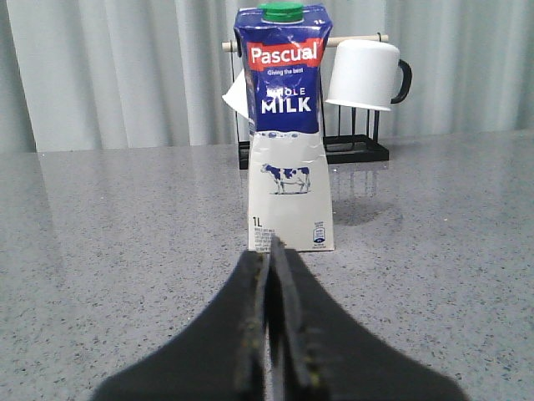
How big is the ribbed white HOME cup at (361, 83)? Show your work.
Real size ≈ 8.5 cm
Edges: (358, 107), (369, 41)
Apparent size = √((369 − 358)² + (107 − 41)²) = 67 px
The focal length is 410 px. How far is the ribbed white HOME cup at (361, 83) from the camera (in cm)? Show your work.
Distance = focal length × real size ÷ apparent size = 410 × 8.5 ÷ 67 = 52.0 cm
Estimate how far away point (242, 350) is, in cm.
6.6
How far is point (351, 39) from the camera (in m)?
0.606
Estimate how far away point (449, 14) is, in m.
0.710
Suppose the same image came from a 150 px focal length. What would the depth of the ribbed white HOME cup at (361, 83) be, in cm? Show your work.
Distance = focal length × real size ÷ apparent size = 150 × 8.5 ÷ 67 = 19.0 cm
